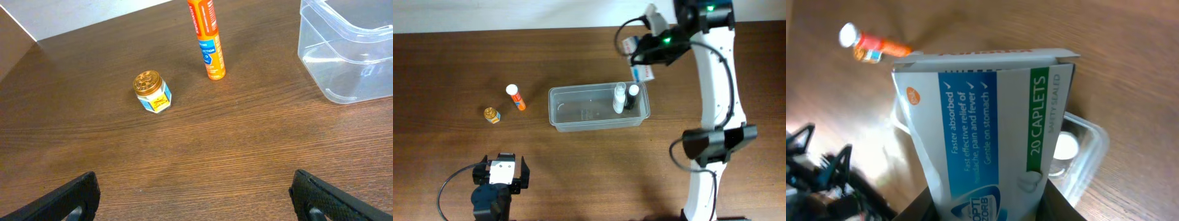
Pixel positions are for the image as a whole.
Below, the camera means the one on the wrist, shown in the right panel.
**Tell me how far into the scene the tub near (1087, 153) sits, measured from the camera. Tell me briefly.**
The camera sees the tub near (1087, 153) at a depth of 31.4 centimeters.

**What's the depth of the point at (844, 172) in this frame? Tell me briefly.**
From the lens, the point at (844, 172) is about 41.4 centimeters away.

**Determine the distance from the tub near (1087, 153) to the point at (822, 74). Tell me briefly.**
A string stretched from the tub near (1087, 153) to the point at (822, 74) would measure 76.2 centimeters.

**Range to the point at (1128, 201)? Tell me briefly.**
In camera coordinates, the point at (1128, 201) has a depth of 29.5 centimeters.

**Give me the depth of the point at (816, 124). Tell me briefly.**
The point at (816, 124) has a depth from the camera of 65.5 centimeters.

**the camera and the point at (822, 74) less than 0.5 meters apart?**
No

